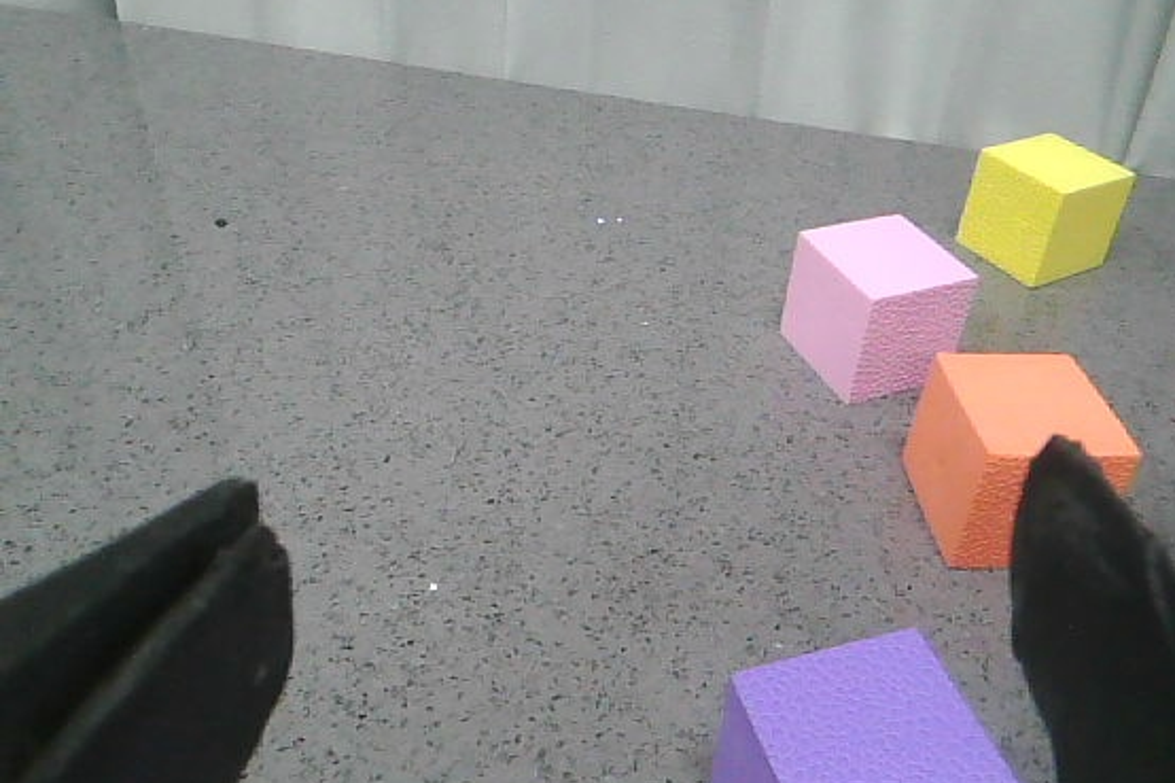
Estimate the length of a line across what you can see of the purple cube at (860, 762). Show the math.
Physical span ≈ 8.1 cm
Edge pixels: (713, 762), (1006, 762)
Span in the image = 1006 - 713 = 293 px
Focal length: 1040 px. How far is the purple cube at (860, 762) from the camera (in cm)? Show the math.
Distance from the camera = focal length × physical span / span in the image = 1040 × 8.1 / 293 = 28.8 cm
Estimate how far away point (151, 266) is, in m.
0.519
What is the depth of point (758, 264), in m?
0.583
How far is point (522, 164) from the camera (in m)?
0.651
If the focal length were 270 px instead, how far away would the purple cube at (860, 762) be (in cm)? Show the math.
Distance from the camera = focal length × physical span / span in the image = 270 × 8.1 / 293 = 7.5 cm
